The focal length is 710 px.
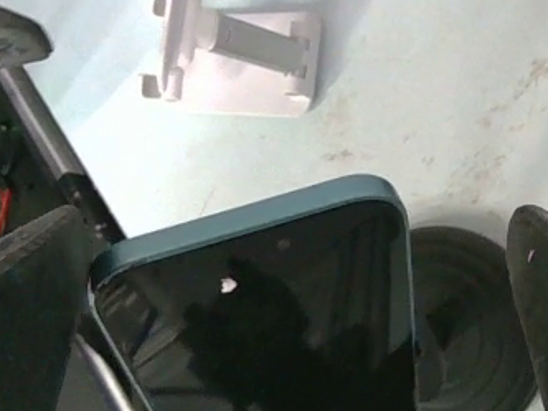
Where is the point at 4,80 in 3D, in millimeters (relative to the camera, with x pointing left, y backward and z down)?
(209, -551, -98)

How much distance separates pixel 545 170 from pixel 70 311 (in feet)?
0.965

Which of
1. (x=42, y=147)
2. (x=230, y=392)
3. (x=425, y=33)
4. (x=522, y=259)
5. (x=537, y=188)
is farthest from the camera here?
(x=42, y=147)

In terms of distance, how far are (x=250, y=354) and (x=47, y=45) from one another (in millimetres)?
100

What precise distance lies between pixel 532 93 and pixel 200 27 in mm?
181

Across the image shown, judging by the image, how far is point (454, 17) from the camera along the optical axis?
0.396 meters

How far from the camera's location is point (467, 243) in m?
0.377

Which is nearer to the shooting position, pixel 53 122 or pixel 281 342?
pixel 281 342

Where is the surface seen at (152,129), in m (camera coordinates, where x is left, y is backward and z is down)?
(0.083, -0.492, -0.053)

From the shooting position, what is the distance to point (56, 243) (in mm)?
131

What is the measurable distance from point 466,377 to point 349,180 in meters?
0.248

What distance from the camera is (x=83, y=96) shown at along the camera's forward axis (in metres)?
0.524

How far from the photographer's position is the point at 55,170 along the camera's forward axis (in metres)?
0.524

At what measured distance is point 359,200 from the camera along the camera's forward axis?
0.150 meters

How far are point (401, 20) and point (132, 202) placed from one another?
220 millimetres

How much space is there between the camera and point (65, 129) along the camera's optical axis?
52.9 centimetres

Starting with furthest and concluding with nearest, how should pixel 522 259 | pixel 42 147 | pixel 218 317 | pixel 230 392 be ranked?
pixel 42 147 > pixel 230 392 > pixel 218 317 > pixel 522 259

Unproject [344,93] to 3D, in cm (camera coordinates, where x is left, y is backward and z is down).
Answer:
(-4.3, -42.6, -6.8)

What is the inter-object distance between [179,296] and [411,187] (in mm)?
267

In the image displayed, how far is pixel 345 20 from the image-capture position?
0.429m

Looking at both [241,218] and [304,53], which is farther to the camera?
[304,53]

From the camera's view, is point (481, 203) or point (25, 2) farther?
point (25, 2)

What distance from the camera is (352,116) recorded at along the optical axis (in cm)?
42.2
